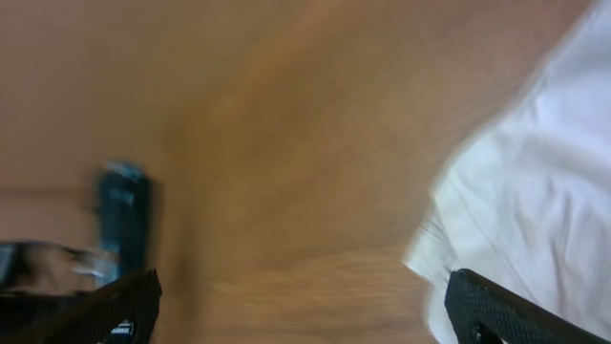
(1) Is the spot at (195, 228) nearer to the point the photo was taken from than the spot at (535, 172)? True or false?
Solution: False
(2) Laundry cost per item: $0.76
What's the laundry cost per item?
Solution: $0.76 per item
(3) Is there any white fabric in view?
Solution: Yes, there's white fabric on the right side.
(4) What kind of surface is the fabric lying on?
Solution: A brown, wood-look surface
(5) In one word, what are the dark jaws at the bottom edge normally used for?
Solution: Gripping
